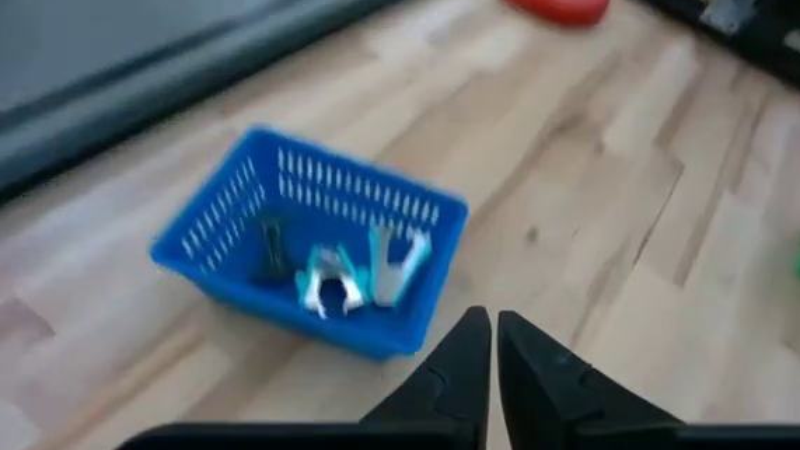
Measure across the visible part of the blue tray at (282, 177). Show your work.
Actual size: about 15.9 cm
Edges: (194, 195), (441, 287)
Apparent size = sqrt((441 - 194)^2 + (287 - 195)^2) = 264 px
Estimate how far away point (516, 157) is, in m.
0.432
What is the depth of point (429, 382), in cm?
7.0
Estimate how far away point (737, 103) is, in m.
0.579
